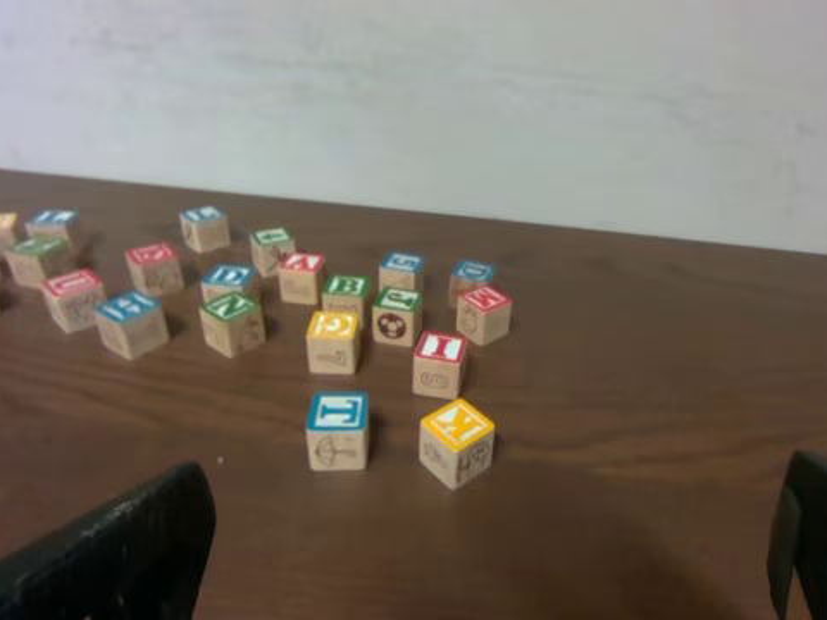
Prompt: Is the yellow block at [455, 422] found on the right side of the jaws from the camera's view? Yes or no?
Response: No

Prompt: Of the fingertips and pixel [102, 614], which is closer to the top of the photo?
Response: The fingertips

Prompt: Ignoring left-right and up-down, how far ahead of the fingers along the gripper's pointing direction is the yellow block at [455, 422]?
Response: 17.9 cm

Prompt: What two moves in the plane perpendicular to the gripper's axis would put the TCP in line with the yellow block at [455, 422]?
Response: Left 1.8 cm and down 11.2 cm

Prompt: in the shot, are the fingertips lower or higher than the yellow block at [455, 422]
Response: Lower

